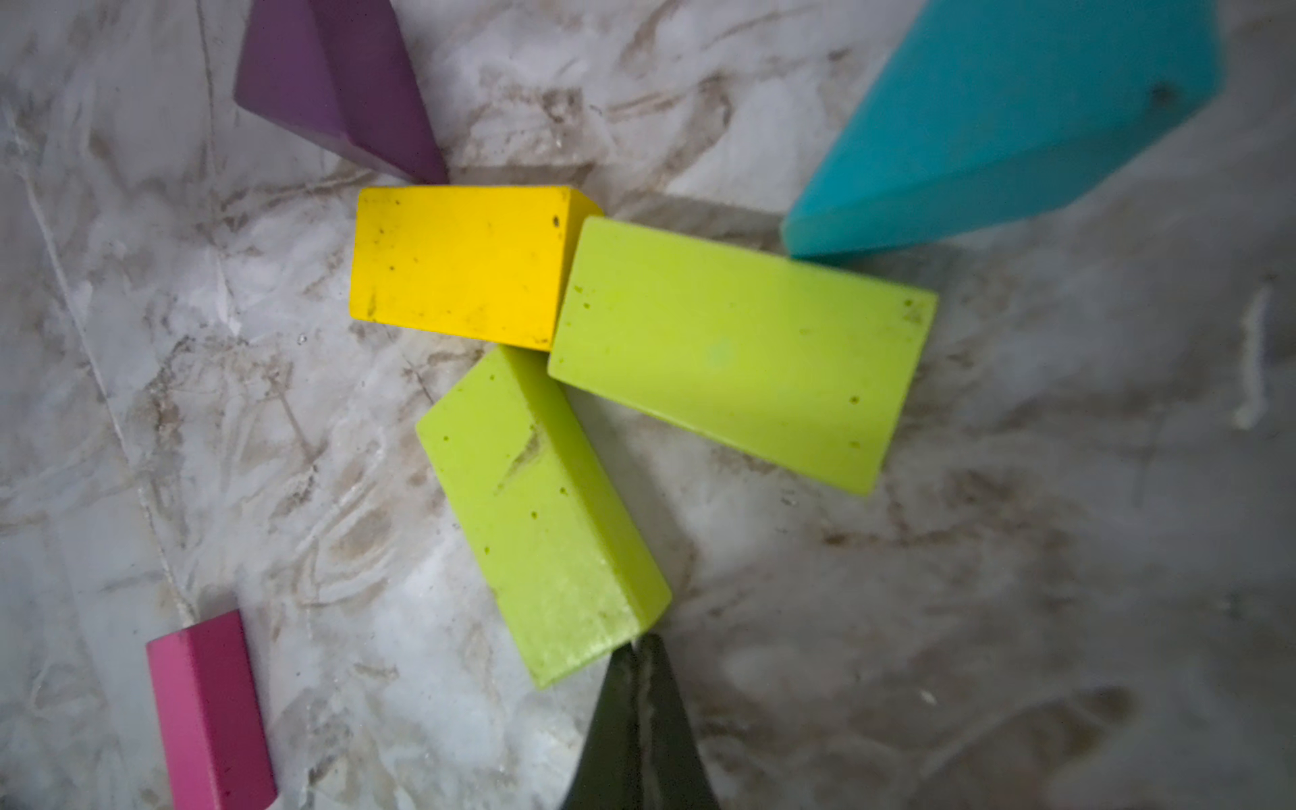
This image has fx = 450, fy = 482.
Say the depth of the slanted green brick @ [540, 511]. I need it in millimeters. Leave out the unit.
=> 89
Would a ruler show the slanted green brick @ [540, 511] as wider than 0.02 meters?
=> yes
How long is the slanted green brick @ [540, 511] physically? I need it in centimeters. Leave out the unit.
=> 5.9
